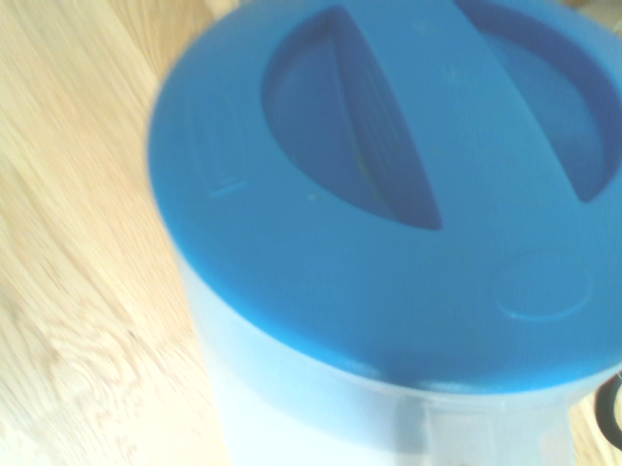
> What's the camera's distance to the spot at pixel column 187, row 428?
About 17.4 in
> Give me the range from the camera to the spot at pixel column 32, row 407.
About 16.0 in
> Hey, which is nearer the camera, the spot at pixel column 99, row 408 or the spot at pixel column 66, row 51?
The spot at pixel column 66, row 51
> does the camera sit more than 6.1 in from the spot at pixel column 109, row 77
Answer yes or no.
Yes
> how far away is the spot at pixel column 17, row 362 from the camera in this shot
About 15.6 in
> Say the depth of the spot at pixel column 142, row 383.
About 16.7 in
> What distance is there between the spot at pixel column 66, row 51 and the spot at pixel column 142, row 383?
About 9.0 in
